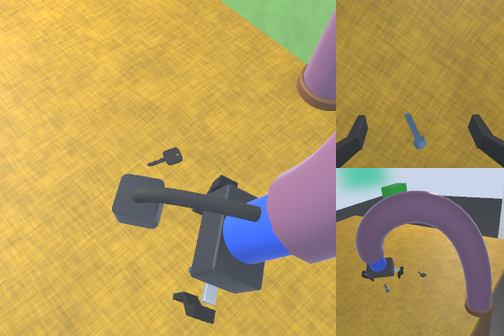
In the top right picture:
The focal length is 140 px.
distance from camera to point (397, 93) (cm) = 16.9
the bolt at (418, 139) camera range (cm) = 16.6
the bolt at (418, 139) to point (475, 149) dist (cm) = 8.1
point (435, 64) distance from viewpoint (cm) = 17.1
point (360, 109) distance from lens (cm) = 16.6
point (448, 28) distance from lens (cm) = 16.8
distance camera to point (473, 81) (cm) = 17.8
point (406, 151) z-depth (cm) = 17.8
